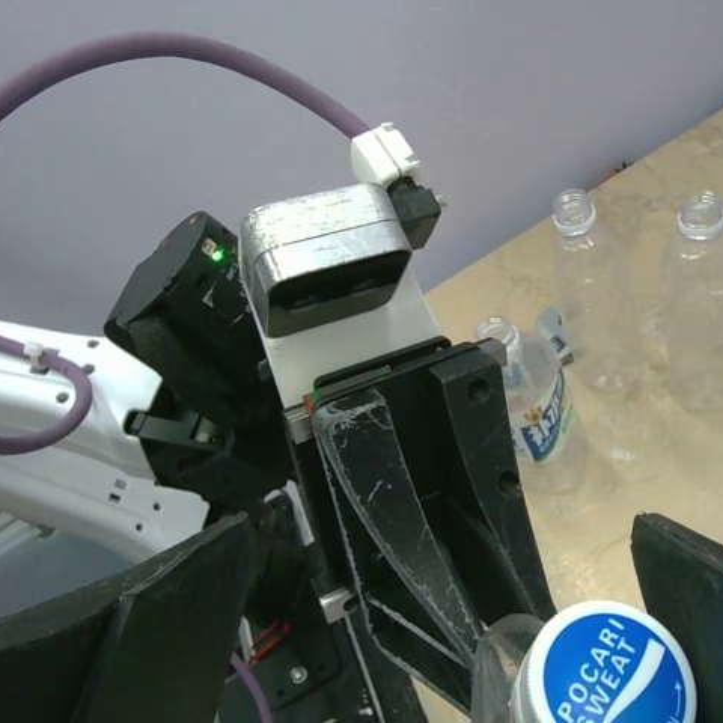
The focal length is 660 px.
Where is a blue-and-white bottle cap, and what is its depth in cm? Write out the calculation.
Position in the image: (607, 674)
Edges: (524, 661), (687, 661)
Span in pixels = 687 - 524 = 163 px
Actual span ≈ 2.8 cm
Depth = focal length * actual span / span in pixels = 660 * 2.8 / 163 = 11.3 cm
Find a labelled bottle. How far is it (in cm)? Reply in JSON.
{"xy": [705, 274], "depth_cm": 46.3}
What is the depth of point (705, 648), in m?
0.10
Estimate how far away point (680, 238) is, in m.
0.46
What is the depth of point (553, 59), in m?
0.71
